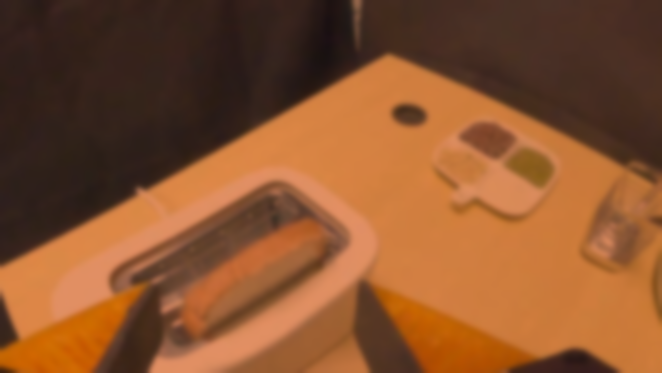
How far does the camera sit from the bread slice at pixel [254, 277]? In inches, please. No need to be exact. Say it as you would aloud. Seven inches.
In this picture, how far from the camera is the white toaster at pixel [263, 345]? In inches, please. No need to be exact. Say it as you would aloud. Eight inches.
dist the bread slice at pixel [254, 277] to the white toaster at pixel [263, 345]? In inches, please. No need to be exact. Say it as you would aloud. Two inches.
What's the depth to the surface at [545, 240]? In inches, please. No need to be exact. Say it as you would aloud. Eighteen inches.
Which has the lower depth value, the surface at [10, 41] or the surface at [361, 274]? The surface at [361, 274].
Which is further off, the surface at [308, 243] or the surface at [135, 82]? The surface at [135, 82].
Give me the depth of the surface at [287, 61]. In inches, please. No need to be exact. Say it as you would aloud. Thirty-one inches.
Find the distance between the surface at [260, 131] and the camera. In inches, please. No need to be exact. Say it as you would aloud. Twenty-three inches.
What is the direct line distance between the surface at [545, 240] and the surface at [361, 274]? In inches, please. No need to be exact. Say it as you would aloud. Thirteen inches.
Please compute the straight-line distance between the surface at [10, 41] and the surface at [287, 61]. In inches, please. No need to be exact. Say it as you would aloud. Twenty-one inches.
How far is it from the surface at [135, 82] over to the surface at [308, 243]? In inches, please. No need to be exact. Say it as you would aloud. Twenty-three inches.
